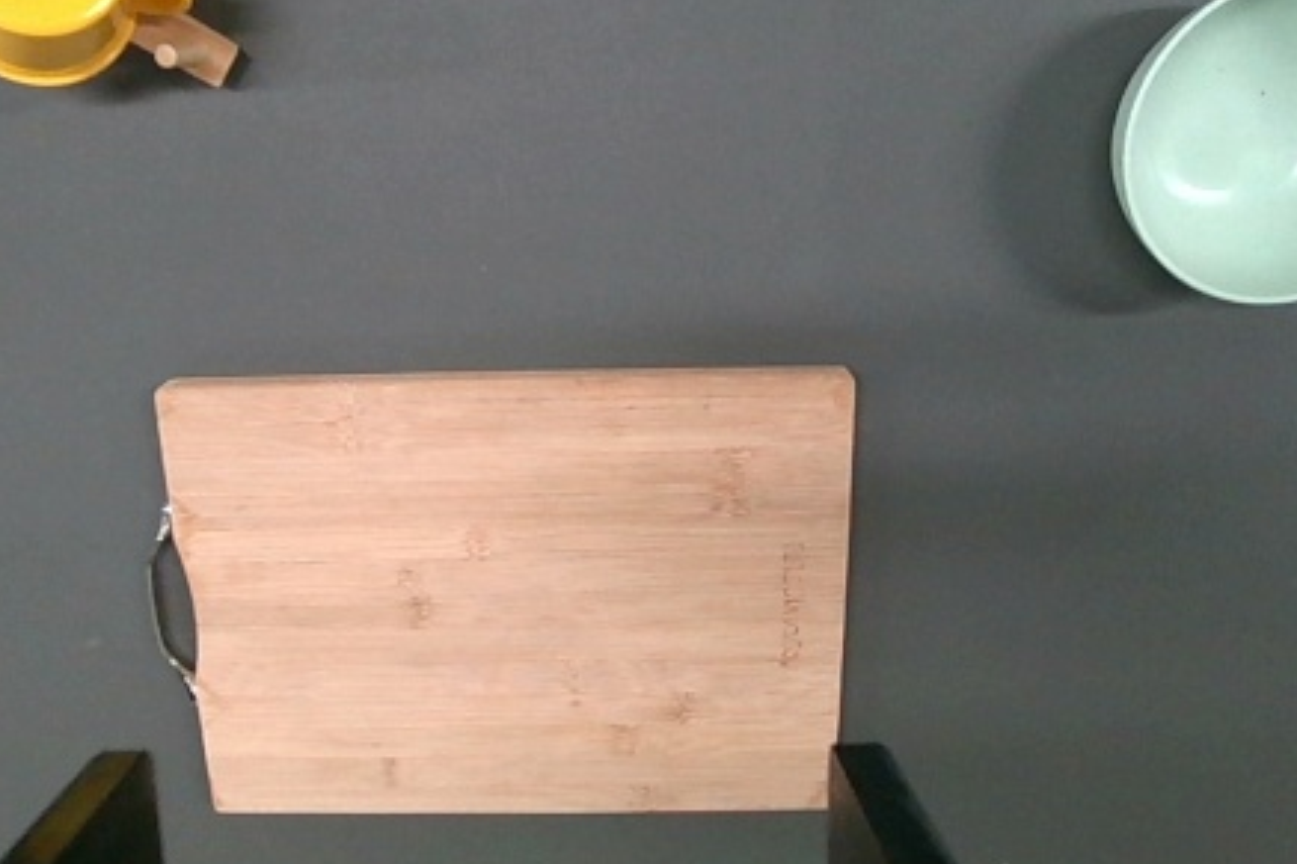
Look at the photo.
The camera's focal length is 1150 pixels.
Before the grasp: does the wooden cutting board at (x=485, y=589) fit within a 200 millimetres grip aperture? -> no
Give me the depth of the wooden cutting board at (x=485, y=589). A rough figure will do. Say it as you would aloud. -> five hundred seventy-four millimetres
